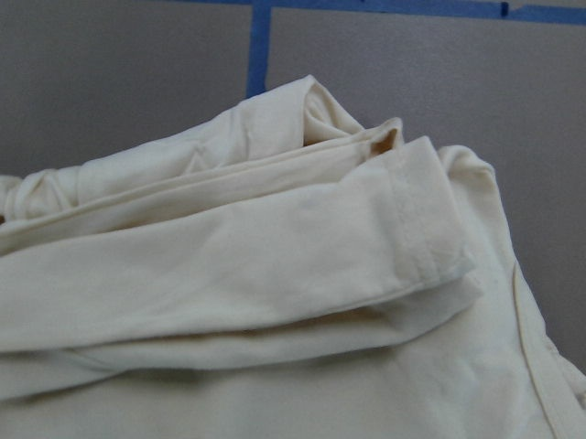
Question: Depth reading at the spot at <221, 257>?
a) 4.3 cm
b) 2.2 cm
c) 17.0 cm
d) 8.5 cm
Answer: c

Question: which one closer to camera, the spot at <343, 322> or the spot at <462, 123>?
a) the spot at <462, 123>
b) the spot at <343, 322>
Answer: b

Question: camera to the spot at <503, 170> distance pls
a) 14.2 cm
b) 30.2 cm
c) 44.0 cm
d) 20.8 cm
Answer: d

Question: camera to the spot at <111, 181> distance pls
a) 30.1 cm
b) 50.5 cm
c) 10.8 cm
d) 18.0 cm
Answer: d

